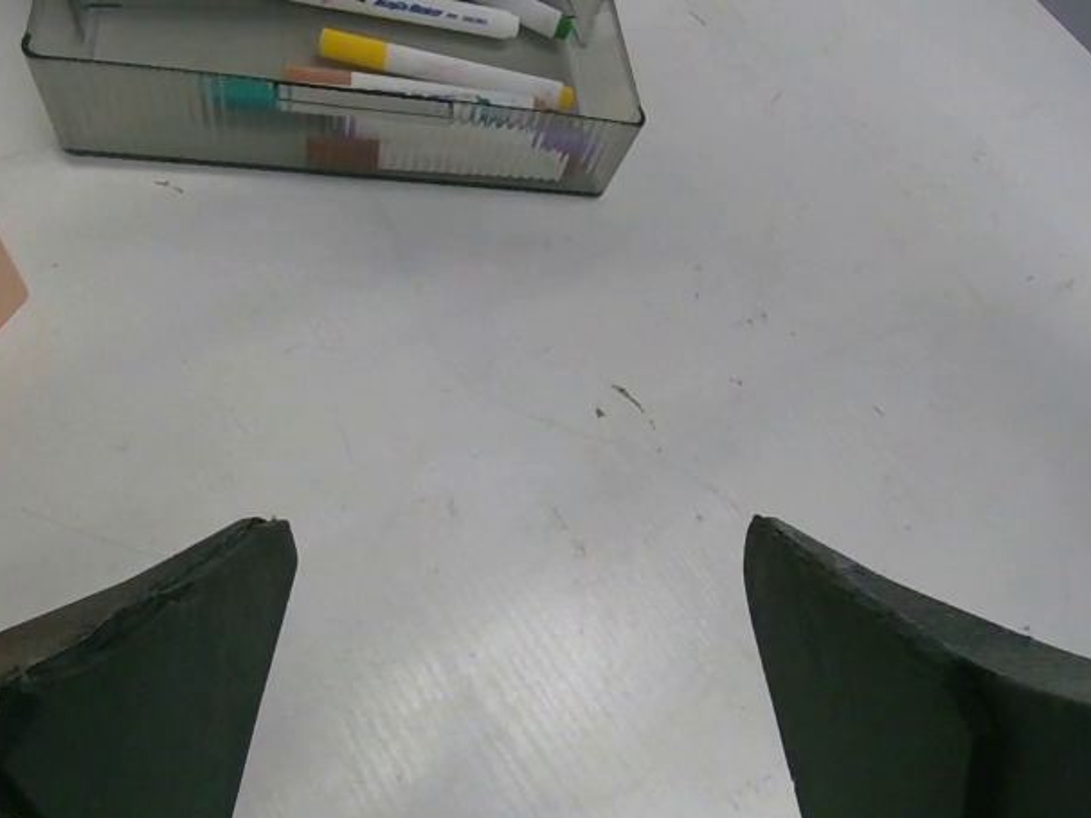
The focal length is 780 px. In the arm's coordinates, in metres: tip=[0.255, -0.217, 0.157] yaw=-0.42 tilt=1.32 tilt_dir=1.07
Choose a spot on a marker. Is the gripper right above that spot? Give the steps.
Marker: pixel (350, 49)
Going straight down, the gripper lands at: (409, 655)
Error right in the picture ≈ -0.047 m
Error up in the picture ≈ 0.269 m
Picture right, in the arm's axes = (cos(yaw), sin(yaw)) = (cos(-0.42), sin(-0.42)) = (0.913, -0.408)
Picture up, in the arm's axes = (-sin(yaw), cos(yaw)) = (0.408, 0.913)
Move = error right × picture right + error up × picture up = -0.047 × (0.913, -0.408) + 0.269 × (0.408, 0.913) = (0.067, 0.265) m
Goal = tip + move = (0.255, -0.217) + (0.067, 0.265) = (0.322, 0.048) m
Distance to move = √(0.067² + 0.265²) = 0.273 m
Lined up (within 0.02 m)? 0.273 ≥ 0.02, so no
